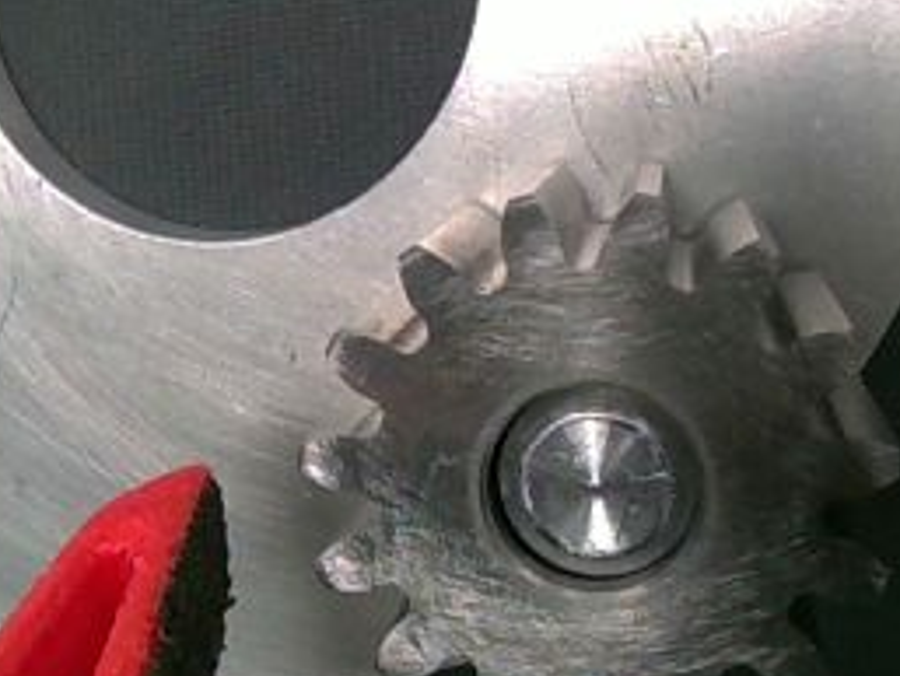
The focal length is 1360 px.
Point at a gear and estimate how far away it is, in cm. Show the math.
Position in the image: (618, 429)
Edges: (399, 591), (853, 348)
Apparent span = √((853 - 399)² + (591 - 348)²) = 515 px
Actual span ≈ 3.6 cm
Depth = focal length · actual span / apparent span = 1360 · 3.6 / 515 = 9.5 cm
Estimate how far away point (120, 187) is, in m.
0.131
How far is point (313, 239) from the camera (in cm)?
12.2
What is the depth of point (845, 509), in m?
0.124
